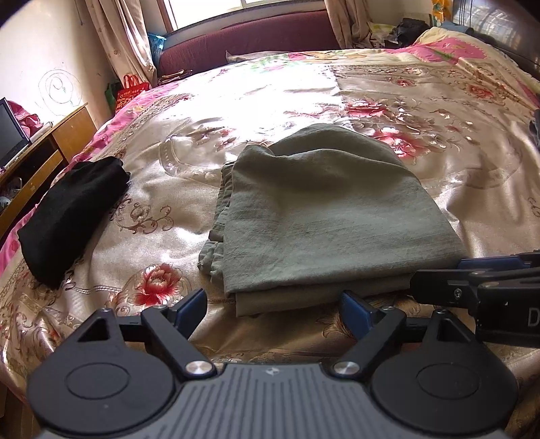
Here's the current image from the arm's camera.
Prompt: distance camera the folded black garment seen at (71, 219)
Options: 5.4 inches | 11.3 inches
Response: 11.3 inches

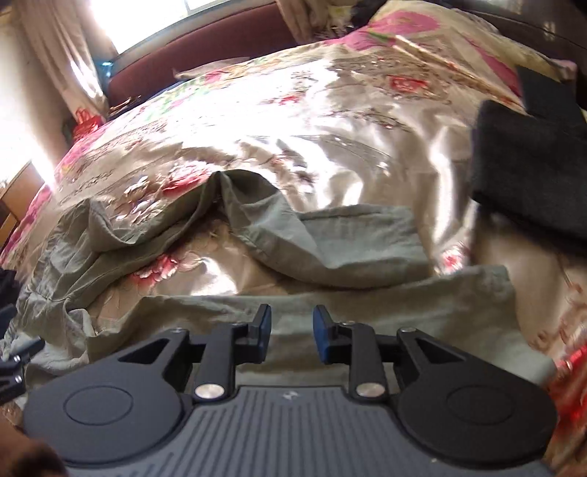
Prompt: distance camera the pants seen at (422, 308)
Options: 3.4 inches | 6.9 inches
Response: 6.9 inches

